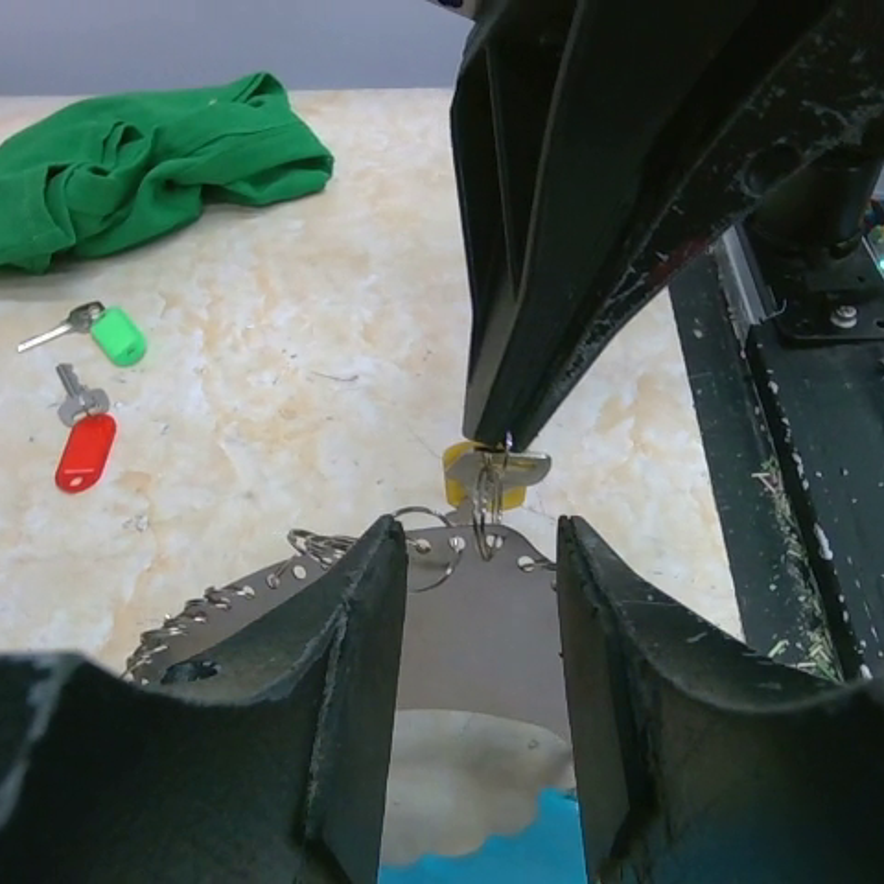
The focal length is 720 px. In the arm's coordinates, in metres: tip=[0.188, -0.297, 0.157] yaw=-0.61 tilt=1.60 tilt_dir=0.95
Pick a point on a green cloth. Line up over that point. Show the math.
Green cloth: pixel (113, 174)
Spot straight below the gripper: (518, 766)
Gap right in the picture ≈ -0.235 m
Gap up in the picture ≈ 0.329 m
Picture right, in the arm's axes = (cos(yaw), sin(yaw)) = (cos(-0.61), sin(-0.61)) = (0.820, -0.573)
Picture up, in the arm's axes = (-sin(yaw), cos(yaw)) = (0.573, 0.820)
Move = gap right × picture right + gap up × picture up = -0.235 × (0.820, -0.573) + 0.329 × (0.573, 0.820) = (-0.004, 0.404) m
Target = tip + move = (0.188, -0.297) + (-0.004, 0.404) = (0.184, 0.107) m
Distance to move = √((-0.004)² + 0.404²) = 0.404 m
Already lined up (within 0.02 m)? 0.404 ≥ 0.02, so no
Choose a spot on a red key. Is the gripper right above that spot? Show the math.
Red key: pixel (89, 442)
Spot straight below the gripper: (518, 766)
Gap right in the picture ≈ -0.211 m
Gap up in the picture ≈ 0.155 m
Picture right, in the arm's axes = (cos(yaw), sin(yaw)) = (cos(-0.61), sin(-0.61)) = (0.820, -0.573)
Picture up, in the arm's axes = (-sin(yaw), cos(yaw)) = (0.573, 0.820)
Move = gap right × picture right + gap up × picture up = -0.211 × (0.820, -0.573) + 0.155 × (0.573, 0.820) = (-0.084, 0.248) m
Target = tip + move = (0.188, -0.297) + (-0.084, 0.248) = (0.104, -0.049) m
Distance to move = √((-0.084)² + 0.248²) = 0.262 m
Lined up (within 0.02 m)? 0.262 ≥ 0.02, so no
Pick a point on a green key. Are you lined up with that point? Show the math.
Green key: pixel (118, 336)
Spot straight below the gripper: (518, 766)
Gap right in the picture ≈ -0.218 m
Gap up in the picture ≈ 0.230 m
Picture right, in the arm's axes = (cos(yaw), sin(yaw)) = (cos(-0.61), sin(-0.61)) = (0.820, -0.573)
Picture up, in the arm's axes = (-sin(yaw), cos(yaw)) = (0.573, 0.820)
Move = gap right × picture right + gap up × picture up = -0.218 × (0.820, -0.573) + 0.230 × (0.573, 0.820) = (-0.047, 0.314) m
Target = tip + move = (0.188, -0.297) + (-0.047, 0.314) = (0.141, 0.017) m
Distance to move = √((-0.047)² + 0.314²) = 0.317 m
Lined up (within 0.02 m)? 0.317 ≥ 0.02, so no
